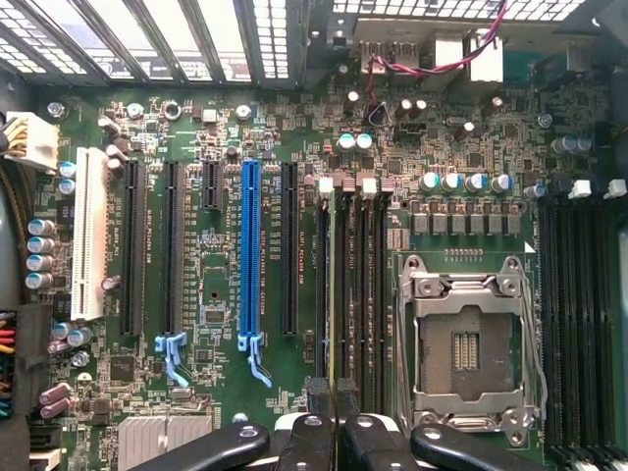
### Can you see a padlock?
no

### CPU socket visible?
yes

